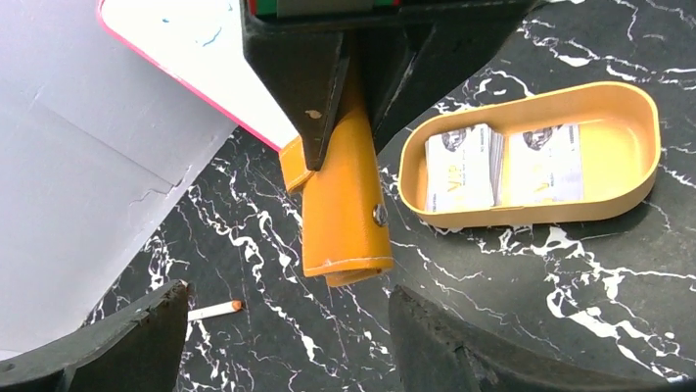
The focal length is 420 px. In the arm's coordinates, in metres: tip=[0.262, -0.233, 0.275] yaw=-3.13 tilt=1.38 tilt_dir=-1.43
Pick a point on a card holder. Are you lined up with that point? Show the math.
Card holder: pixel (342, 206)
Spot straight below the gripper: (473, 378)
Offset right in the image ≈ 0.032 m (measured in the arm's xy plane; from this camera angle, the point appears left of the landing spot)
Offset up in the image ≈ 0.016 m
Image right, in the arm's axes = (cos(yaw), sin(yaw)) = (cos(-3.13), sin(-3.13)) = (-1.000, -0.012)
Image up, in the arm's axes = (-sin(yaw), cos(yaw)) = (0.012, -1.000)
Move = offset right * image right + offset up * image up = 0.032 * (-1.000, -0.012) + 0.016 * (0.012, -1.000) = (-0.032, -0.016) m
Goal = tip + move = (0.262, -0.233) + (-0.032, -0.016) = (0.230, -0.249) m
Length of the move = sqrt((-0.032)^2 + (-0.016)^2) = 0.036 m
Lined up (within 0.02 m)? 0.036 >= 0.02, so no
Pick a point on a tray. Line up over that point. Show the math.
Tray: pixel (636, 113)
Spot straight below the gripper: (473, 378)
Offset right in the image ≈ 0.159 m
Offset up in the image ≈ 0.174 m
Image right, in the arm's axes = (cos(yaw), sin(yaw)) = (cos(-3.13), sin(-3.13)) = (-1.000, -0.012)
Image up, in the arm's axes = (-sin(yaw), cos(yaw)) = (0.012, -1.000)
Move = offset right * image right + offset up * image up = 0.159 * (-1.000, -0.012) + 0.174 * (0.012, -1.000) = (-0.157, -0.176) m
Goal = tip + move = (0.262, -0.233) + (-0.157, -0.176) = (0.105, -0.409) m
Length of the move = sqrt((-0.157)^2 + (-0.176)^2) = 0.236 m
Lined up before moving (within 0.02 m)? 0.236 >= 0.02, so no
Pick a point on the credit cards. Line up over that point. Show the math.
Credit cards: pixel (459, 167)
Spot straight below the gripper: (473, 378)
Offset right in the image ≈ 0.028 m (measured in the arm's xy plane; from this camera angle, the point appears left of the landing spot)
Offset up in the image ≈ 0.179 m
Image right, in the arm's axes = (cos(yaw), sin(yaw)) = (cos(-3.13), sin(-3.13)) = (-1.000, -0.012)
Image up, in the arm's axes = (-sin(yaw), cos(yaw)) = (0.012, -1.000)
Move = offset right * image right + offset up * image up = 0.028 * (-1.000, -0.012) + 0.179 * (0.012, -1.000) = (-0.026, -0.179) m
Goal = tip + move = (0.262, -0.233) + (-0.026, -0.179) = (0.236, -0.412) m
Length of the move = sqrt((-0.026)^2 + (-0.179)^2) = 0.181 m
Lined up before moving (within 0.02 m)? 0.181 >= 0.02, so no
